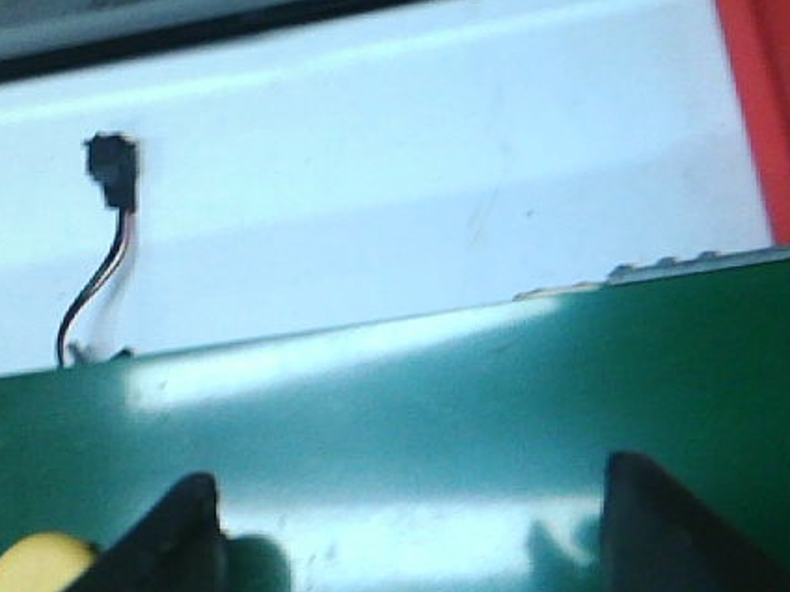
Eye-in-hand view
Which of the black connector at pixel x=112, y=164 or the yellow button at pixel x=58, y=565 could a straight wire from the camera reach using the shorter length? the yellow button
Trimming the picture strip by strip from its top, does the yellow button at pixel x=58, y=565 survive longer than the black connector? yes
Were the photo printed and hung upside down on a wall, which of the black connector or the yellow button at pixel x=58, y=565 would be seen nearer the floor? the black connector
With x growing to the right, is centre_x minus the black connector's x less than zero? no
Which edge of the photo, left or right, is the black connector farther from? right
